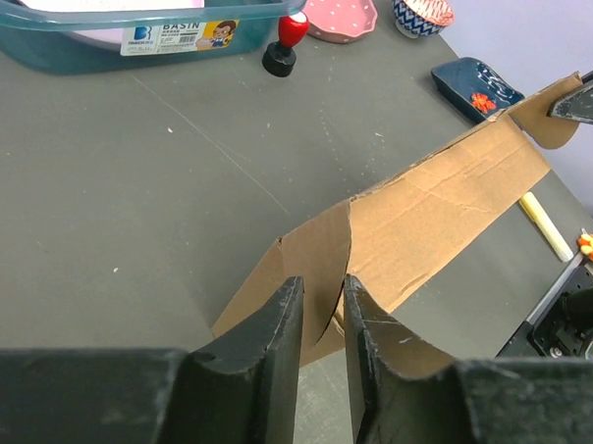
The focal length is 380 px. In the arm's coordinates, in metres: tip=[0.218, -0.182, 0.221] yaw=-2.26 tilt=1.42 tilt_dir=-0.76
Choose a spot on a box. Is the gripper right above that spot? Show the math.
Box: at (391, 235)
Spot straight below the gripper: (311, 294)
Offset right in the picture ≈ 0.051 m
Offset up in the picture ≈ 0.048 m
Picture right, in the arm's axes = (cos(yaw), sin(yaw)) = (cos(-2.26), sin(-2.26)) = (-0.636, -0.772)
Picture up, in the arm's axes = (-sin(yaw), cos(yaw)) = (0.772, -0.636)
Move = offset right · picture right + offset up · picture up = 0.051 · (-0.636, -0.772) + 0.048 · (0.772, -0.636) = (0.005, -0.070) m
Target = tip + move = (0.218, -0.182) + (0.005, -0.070) = (0.223, -0.252) m
Distance to move = √(0.005² + (-0.070)²) = 0.070 m
Lined up (within 0.02 m)? 0.070 ≥ 0.02, so no
